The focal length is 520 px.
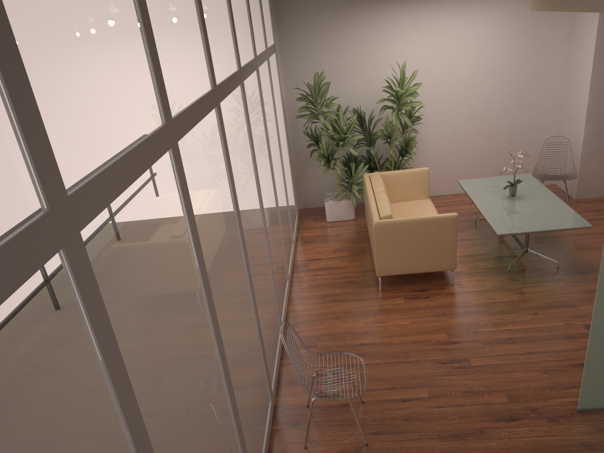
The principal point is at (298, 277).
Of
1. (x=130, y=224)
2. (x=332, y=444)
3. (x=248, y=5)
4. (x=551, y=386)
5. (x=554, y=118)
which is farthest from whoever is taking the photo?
(x=554, y=118)

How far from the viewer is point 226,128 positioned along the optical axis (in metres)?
3.33

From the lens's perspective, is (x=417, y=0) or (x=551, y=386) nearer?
(x=551, y=386)

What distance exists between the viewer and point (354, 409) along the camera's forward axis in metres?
3.70

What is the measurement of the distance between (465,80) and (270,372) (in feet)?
17.7

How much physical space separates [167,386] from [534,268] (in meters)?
4.94

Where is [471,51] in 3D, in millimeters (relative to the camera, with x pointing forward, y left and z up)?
(7191, -2397, 3114)

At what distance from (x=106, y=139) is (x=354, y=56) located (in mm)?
6435

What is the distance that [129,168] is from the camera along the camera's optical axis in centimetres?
173

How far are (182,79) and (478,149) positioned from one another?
249 inches

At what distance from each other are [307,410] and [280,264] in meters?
1.75

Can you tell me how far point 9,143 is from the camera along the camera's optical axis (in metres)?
1.13

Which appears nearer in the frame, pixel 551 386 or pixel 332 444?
pixel 332 444

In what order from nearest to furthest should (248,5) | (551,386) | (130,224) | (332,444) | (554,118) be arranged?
(130,224) → (332,444) → (551,386) → (248,5) → (554,118)

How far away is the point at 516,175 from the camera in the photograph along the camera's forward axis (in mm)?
6867

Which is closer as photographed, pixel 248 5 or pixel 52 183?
pixel 52 183

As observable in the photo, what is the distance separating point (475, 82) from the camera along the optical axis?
7367 mm

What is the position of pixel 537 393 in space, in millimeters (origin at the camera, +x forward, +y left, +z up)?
(4029, -1848, -898)

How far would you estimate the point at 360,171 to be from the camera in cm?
731

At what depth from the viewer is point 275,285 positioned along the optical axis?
193 inches

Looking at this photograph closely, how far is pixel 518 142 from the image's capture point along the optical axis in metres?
7.73

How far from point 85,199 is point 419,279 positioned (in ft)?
15.8

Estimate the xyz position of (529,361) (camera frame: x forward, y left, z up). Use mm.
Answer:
(4374, -1947, -708)
